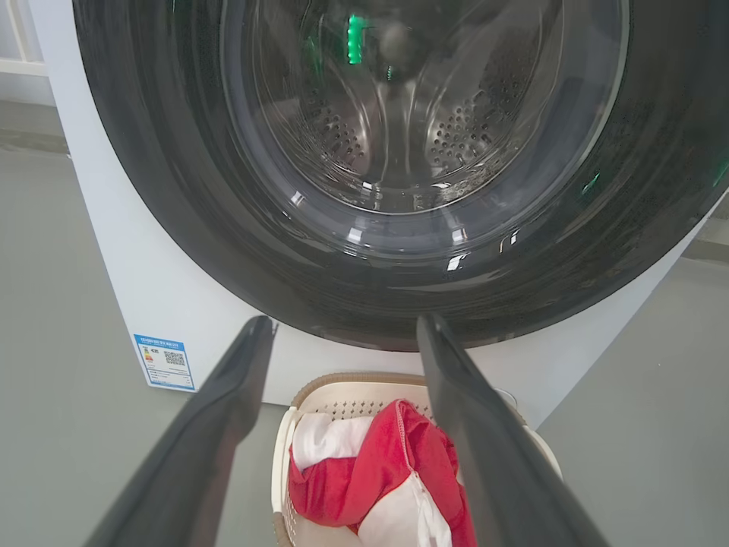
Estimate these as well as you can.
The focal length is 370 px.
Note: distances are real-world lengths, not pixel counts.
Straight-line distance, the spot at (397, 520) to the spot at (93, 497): 37.4cm.
